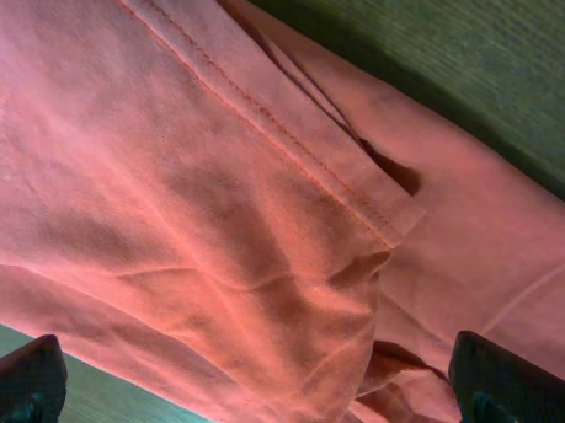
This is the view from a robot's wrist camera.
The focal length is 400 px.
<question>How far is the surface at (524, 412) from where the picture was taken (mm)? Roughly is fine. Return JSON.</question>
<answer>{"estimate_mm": 72}</answer>
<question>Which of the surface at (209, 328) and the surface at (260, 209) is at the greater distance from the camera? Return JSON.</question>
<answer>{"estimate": "surface at (209, 328)"}</answer>
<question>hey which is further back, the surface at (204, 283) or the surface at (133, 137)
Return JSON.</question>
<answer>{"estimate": "surface at (204, 283)"}</answer>
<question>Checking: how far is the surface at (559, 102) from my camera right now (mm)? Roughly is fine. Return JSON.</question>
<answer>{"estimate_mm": 143}</answer>
